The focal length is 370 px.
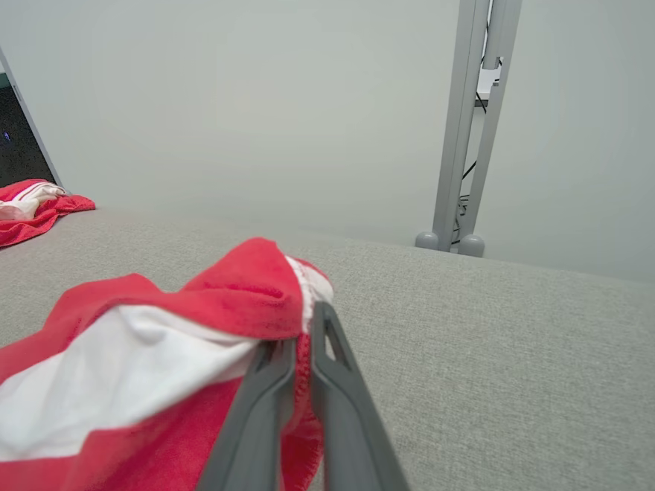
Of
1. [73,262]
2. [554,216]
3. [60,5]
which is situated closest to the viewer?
[73,262]

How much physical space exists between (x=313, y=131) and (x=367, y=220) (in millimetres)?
184

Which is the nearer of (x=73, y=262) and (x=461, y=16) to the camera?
(x=73, y=262)

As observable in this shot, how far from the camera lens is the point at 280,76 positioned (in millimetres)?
587

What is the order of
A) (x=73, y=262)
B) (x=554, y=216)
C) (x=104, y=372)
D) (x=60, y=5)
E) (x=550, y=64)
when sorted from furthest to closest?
(x=60, y=5) > (x=554, y=216) > (x=550, y=64) > (x=73, y=262) > (x=104, y=372)

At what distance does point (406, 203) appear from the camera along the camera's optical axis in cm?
63.3

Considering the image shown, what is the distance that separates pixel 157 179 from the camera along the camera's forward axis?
0.803 m

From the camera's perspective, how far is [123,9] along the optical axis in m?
0.612

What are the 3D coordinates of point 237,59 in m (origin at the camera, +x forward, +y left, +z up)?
(0.597, 0.150, 0.308)

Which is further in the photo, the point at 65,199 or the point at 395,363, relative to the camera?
the point at 65,199

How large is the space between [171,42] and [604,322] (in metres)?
0.712

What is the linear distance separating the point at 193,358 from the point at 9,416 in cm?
6.8

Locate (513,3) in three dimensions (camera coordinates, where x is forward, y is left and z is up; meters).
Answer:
(0.457, -0.224, 0.293)

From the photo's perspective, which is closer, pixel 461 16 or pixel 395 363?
pixel 395 363

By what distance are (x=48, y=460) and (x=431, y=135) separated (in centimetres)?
57.2

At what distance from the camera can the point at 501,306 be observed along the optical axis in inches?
11.32

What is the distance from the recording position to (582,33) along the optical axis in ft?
1.468

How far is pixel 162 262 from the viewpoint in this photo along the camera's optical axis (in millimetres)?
348

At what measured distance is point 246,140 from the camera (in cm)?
67.1

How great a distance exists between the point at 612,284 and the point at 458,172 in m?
0.302

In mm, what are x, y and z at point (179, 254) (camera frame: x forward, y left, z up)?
(365, 152, -9)

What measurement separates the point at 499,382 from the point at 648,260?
478 millimetres

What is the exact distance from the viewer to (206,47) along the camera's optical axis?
0.603 meters
